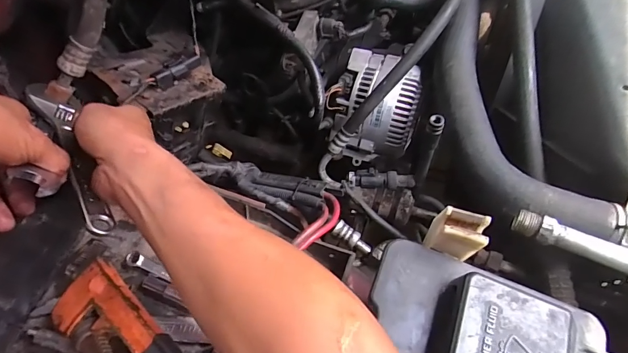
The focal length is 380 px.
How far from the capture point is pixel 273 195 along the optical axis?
0.477m

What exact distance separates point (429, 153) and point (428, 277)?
14.3 centimetres

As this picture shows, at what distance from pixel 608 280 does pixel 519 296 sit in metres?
0.211

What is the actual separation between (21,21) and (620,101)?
2.305 ft

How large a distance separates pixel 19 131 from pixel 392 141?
0.429 m

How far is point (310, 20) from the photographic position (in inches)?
20.43

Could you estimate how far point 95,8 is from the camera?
14.72 inches

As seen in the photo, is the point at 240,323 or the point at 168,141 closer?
the point at 240,323

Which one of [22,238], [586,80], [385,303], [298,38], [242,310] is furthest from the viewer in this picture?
[298,38]

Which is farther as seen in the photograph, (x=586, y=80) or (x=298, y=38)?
(x=298, y=38)

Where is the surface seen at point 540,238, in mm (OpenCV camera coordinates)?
(190, 52, 316)

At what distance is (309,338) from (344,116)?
0.394m

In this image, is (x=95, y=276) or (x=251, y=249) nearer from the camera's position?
(x=251, y=249)

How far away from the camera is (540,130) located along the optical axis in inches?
17.04

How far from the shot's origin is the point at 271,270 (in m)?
0.218

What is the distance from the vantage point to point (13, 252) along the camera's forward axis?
365 mm

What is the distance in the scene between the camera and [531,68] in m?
0.441

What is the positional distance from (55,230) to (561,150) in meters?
0.549

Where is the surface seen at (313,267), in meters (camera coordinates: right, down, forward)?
(0.000, 0.054, 0.226)

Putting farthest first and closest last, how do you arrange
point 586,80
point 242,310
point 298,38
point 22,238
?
point 298,38 > point 586,80 > point 22,238 > point 242,310

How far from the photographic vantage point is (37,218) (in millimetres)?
380

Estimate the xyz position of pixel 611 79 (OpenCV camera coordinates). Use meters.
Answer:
(0.310, -0.101, 0.393)

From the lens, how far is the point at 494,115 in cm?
52.7
